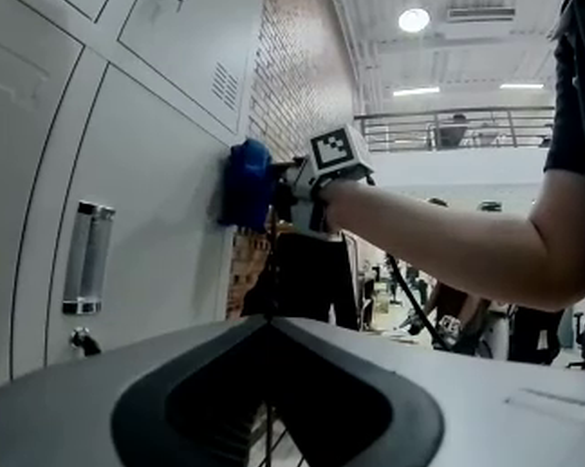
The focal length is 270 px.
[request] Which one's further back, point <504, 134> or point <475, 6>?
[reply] Point <504, 134>
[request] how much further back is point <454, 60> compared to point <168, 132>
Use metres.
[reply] 3.70 metres
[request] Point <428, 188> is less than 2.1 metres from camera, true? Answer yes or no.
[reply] No
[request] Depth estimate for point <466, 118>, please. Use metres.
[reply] 4.19 metres
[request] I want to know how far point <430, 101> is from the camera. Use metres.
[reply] 4.63 metres
